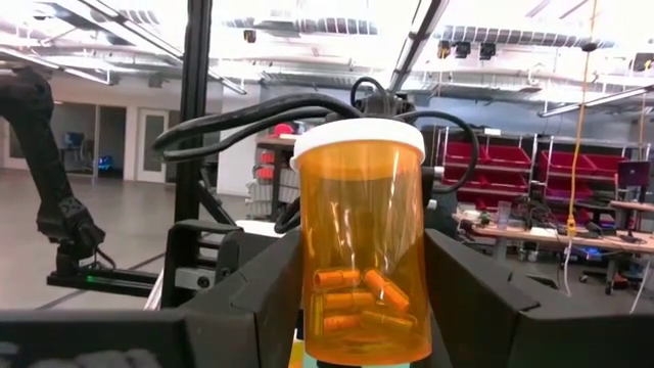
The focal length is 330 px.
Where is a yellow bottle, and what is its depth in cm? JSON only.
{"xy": [360, 156], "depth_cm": 8.8}
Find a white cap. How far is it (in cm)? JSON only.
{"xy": [366, 128], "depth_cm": 8.9}
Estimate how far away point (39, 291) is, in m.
2.380
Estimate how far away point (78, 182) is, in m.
5.213
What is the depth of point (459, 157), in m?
4.266
